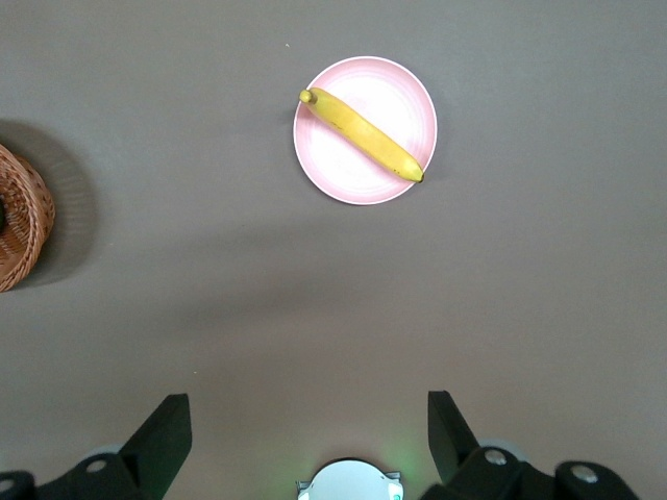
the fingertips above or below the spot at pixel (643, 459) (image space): Above.
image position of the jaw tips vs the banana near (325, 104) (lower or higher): Lower.
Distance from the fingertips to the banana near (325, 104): 440 millimetres.
